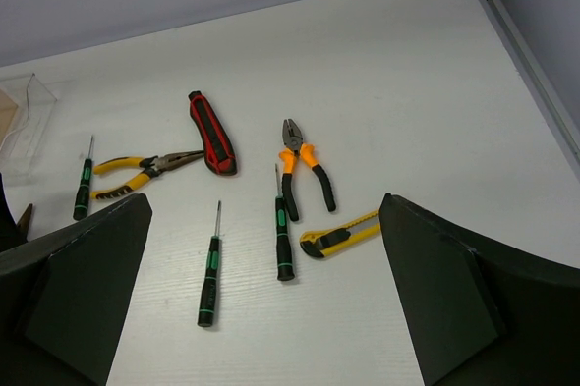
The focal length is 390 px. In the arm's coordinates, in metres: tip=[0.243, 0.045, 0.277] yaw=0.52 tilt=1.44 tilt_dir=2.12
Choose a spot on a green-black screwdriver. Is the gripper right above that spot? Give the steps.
Green-black screwdriver: pixel (209, 288)
Where the gripper would land: (329, 323)
Offset right in the picture ~ -0.122 m
Offset up in the picture ~ 0.036 m
Picture right, in the arm's axes = (cos(yaw), sin(yaw)) = (cos(0.52), sin(0.52)) = (0.868, 0.497)
Picture up, in the arm's axes = (-sin(yaw), cos(yaw)) = (-0.497, 0.868)
Move = offset right * picture right + offset up * picture up = -0.122 * (0.868, 0.497) + 0.036 * (-0.497, 0.868) = (-0.124, -0.029) m
Goal = tip + move = (0.243, 0.045) + (-0.124, -0.029) = (0.119, 0.016) m
Length of the move = sqrt((-0.124)**2 + (-0.029)**2) = 0.127 m
Lined up (within 0.02 m)? 0.127 >= 0.02, so no
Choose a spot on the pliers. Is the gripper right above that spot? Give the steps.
Pliers: pixel (292, 136)
Where the gripper would land: (329, 323)
Offset right in the picture ~ -0.027 m
Offset up in the picture ~ 0.222 m
Picture right, in the arm's axes = (cos(yaw), sin(yaw)) = (cos(0.52), sin(0.52)) = (0.868, 0.497)
Picture up, in the arm's axes = (-sin(yaw), cos(yaw)) = (-0.497, 0.868)
Move = offset right * picture right + offset up * picture up = -0.027 * (0.868, 0.497) + 0.222 * (-0.497, 0.868) = (-0.134, 0.179) m
Goal = tip + move = (0.243, 0.045) + (-0.134, 0.179) = (0.109, 0.224) m
Length of the move = sqrt((-0.134)**2 + 0.179**2) = 0.224 m
Lined up (within 0.02 m)? 0.224 >= 0.02, so no
